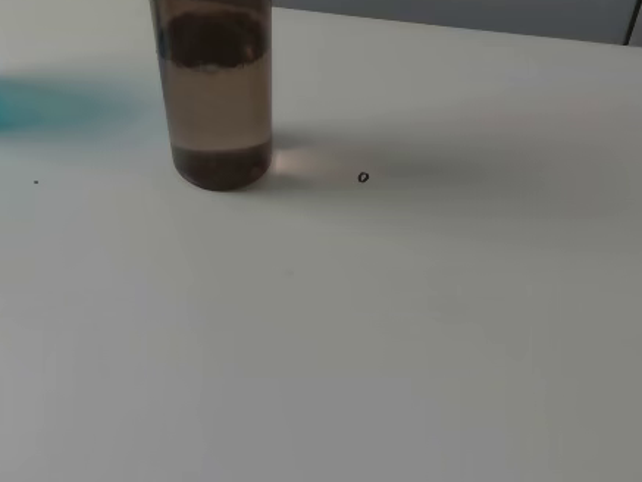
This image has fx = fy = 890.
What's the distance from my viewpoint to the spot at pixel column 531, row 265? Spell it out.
five hundred eight millimetres
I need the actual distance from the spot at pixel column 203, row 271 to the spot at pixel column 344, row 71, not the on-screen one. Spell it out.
two hundred ten millimetres
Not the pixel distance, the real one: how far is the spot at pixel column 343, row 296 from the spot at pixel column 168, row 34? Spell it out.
one hundred sixty-three millimetres
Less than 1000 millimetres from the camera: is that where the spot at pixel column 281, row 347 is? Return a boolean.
true
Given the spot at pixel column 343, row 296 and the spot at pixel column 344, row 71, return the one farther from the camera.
the spot at pixel column 344, row 71
